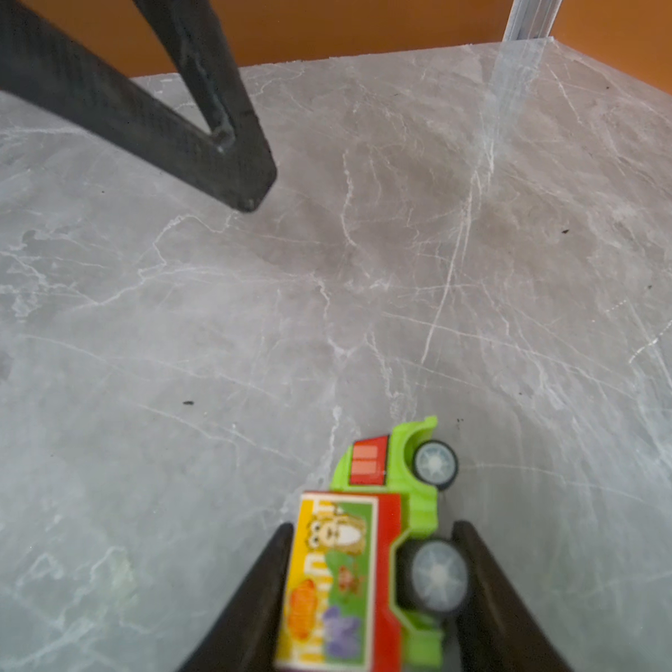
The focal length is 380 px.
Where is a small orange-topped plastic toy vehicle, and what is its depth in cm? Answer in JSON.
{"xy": [378, 579], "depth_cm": 7.5}
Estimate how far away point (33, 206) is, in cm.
16.9
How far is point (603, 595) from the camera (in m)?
0.102
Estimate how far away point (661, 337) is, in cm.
16.5
